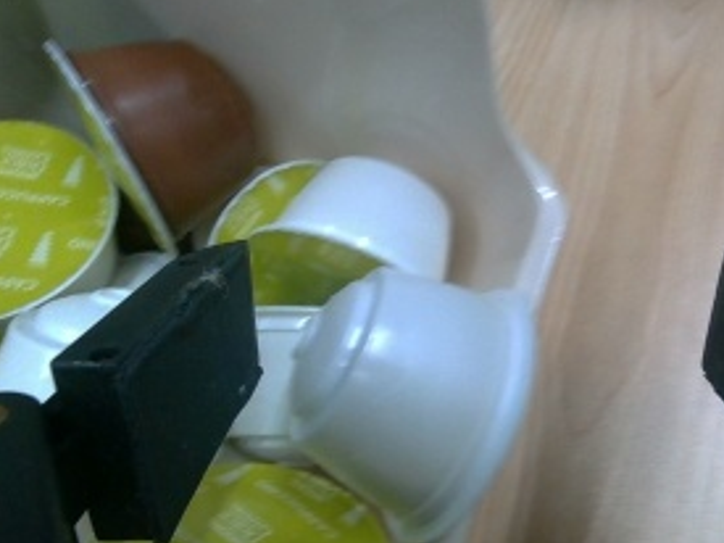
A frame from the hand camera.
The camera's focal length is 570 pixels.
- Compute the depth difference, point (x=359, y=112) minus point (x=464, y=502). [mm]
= 42
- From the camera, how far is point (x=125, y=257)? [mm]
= 152
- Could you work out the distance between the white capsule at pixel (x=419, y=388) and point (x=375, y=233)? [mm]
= 42
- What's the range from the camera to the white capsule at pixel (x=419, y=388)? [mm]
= 97
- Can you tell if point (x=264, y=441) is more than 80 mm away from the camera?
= Yes.
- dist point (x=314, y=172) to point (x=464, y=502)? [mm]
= 90
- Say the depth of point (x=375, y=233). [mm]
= 127
